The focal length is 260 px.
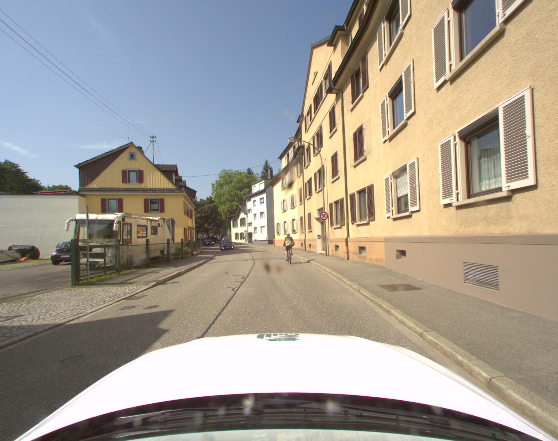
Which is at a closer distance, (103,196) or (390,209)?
(390,209)

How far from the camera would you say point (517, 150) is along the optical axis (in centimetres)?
436

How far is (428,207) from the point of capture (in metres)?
7.16

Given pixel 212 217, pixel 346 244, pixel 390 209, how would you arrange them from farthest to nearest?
pixel 212 217 → pixel 346 244 → pixel 390 209

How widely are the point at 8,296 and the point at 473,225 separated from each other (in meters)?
12.4

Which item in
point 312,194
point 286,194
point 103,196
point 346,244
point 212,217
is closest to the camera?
point 346,244

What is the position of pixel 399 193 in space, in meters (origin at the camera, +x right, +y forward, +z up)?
(4.21, 9.20, 0.92)

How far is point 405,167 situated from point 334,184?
25.4 feet

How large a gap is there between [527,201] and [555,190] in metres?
0.46

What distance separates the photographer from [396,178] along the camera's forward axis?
30.8 feet

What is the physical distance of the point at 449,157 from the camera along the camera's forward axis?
6.16m

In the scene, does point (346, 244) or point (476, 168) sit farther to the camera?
point (346, 244)

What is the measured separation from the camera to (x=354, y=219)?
516 inches

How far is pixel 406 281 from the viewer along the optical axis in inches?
290

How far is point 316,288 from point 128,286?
677 centimetres

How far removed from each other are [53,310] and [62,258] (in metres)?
12.3

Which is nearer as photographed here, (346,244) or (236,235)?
(346,244)

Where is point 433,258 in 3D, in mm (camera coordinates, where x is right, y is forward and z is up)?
(4042, 6808, -1001)

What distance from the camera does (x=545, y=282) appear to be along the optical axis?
12.7ft

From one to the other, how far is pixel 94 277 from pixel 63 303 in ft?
11.3

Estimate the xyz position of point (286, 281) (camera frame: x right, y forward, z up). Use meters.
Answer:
(0.25, 8.83, -2.08)

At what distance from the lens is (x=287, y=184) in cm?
3194

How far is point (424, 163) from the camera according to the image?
7.33 m
